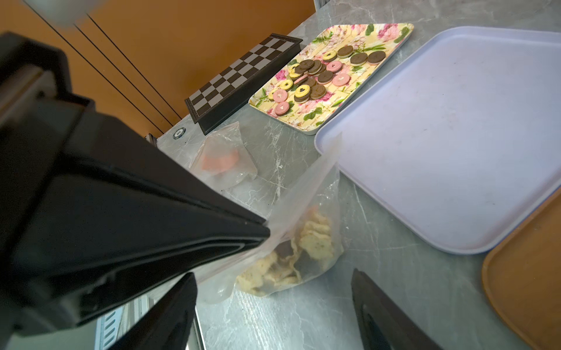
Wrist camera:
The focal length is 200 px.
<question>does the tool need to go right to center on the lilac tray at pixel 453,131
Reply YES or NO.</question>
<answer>YES</answer>
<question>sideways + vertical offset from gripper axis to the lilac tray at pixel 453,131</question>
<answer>right: 214 mm, then up: 21 mm</answer>
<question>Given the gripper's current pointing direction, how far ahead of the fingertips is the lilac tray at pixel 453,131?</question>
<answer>170 mm</answer>
